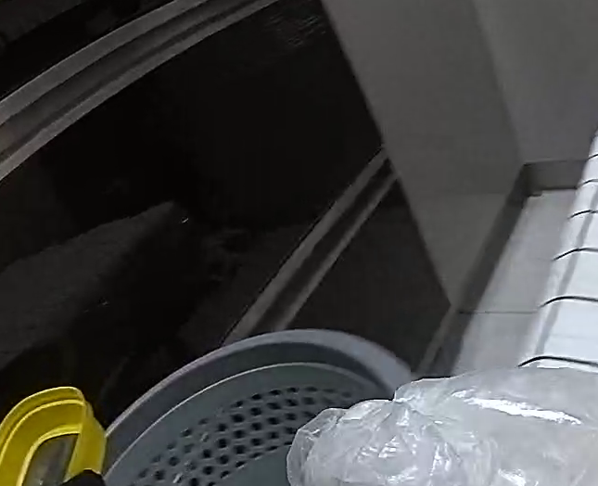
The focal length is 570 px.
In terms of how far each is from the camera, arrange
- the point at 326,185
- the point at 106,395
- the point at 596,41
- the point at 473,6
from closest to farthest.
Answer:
the point at 106,395 < the point at 326,185 < the point at 596,41 < the point at 473,6

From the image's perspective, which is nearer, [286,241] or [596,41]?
[286,241]

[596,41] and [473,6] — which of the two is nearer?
[596,41]

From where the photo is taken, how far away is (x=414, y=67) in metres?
0.853

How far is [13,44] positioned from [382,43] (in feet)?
1.737

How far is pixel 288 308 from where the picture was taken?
0.607m

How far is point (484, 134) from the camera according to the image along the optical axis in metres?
1.043

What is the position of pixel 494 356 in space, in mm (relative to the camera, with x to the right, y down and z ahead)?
(318, 181, 877)

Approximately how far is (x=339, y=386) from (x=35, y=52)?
0.347m

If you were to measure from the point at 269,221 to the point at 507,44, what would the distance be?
758 millimetres

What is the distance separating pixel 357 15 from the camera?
74.0 cm

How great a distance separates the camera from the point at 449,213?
911mm

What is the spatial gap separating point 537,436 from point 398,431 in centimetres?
3.3

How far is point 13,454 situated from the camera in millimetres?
224

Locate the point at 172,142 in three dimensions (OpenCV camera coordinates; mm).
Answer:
(-115, -94, 506)

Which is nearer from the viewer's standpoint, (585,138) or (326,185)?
(326,185)

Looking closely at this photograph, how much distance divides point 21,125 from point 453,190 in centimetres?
70.7

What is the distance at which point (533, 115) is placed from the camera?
1.132 meters

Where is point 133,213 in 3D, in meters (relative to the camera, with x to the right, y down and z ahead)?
(-0.139, -0.029, 0.471)

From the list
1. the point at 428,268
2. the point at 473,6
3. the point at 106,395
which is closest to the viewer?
the point at 106,395

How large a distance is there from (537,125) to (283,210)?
770 mm

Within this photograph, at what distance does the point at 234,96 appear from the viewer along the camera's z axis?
0.566 m

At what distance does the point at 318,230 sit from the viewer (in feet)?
2.146
